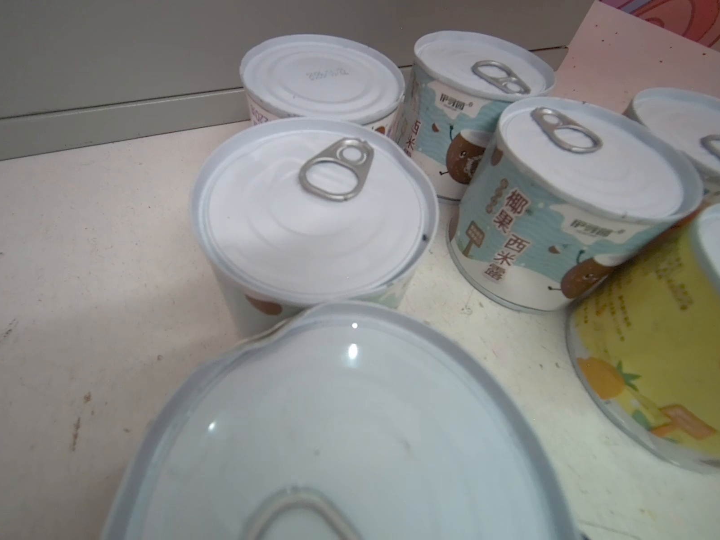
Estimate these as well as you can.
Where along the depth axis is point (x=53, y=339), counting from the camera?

4.5 in

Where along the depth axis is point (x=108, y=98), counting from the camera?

6.6 in

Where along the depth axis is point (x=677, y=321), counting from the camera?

4.2 in

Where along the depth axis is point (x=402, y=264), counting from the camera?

3.4 in

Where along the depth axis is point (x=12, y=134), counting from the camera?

6.1 in

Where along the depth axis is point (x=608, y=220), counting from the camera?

4.4 in

